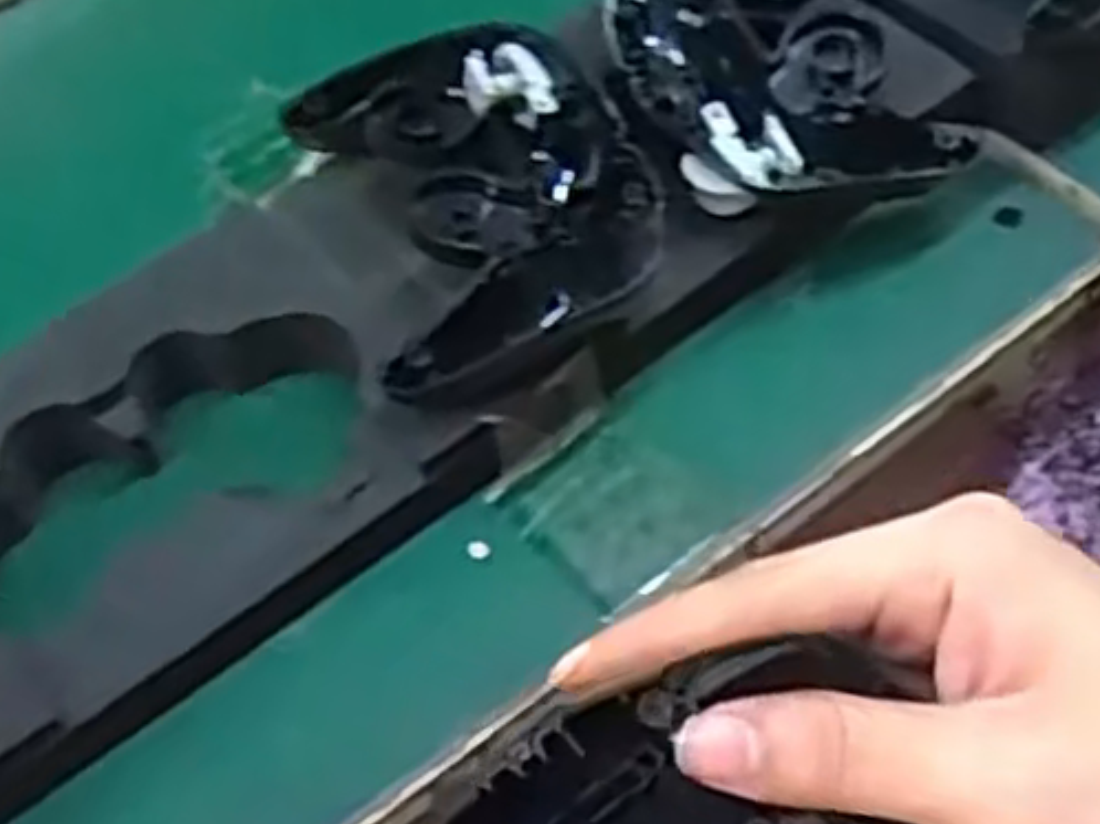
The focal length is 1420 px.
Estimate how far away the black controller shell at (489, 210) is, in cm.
46.4
